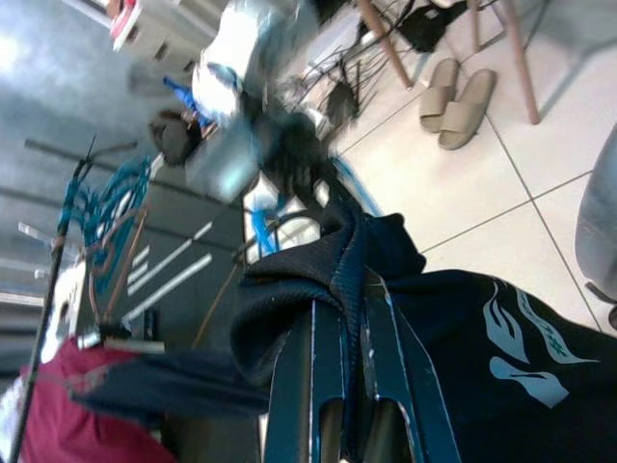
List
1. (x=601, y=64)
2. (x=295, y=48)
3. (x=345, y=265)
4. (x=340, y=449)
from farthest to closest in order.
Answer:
(x=601, y=64) → (x=295, y=48) → (x=345, y=265) → (x=340, y=449)

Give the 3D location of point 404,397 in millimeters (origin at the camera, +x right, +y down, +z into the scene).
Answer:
(15, 27, 61)

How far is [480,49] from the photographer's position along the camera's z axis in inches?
48.13

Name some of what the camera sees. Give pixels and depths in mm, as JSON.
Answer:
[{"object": "shirt", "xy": [338, 281], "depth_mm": 79}]

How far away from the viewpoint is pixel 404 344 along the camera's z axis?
0.07m

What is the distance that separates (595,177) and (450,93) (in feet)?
2.79

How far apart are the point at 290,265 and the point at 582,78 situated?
1189 mm

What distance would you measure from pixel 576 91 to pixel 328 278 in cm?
117.6

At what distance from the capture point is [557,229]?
36.80 inches

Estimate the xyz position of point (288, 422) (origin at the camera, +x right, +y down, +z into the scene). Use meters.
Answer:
(-0.003, 0.030, 0.060)

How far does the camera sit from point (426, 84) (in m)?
1.34

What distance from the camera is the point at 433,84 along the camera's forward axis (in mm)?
1236

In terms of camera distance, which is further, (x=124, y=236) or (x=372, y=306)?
(x=124, y=236)

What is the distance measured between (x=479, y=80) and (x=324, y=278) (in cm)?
124.5

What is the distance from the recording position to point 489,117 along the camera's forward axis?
1.13m

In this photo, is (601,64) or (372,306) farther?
(601,64)

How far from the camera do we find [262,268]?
3.68 inches

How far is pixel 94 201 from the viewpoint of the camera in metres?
1.11
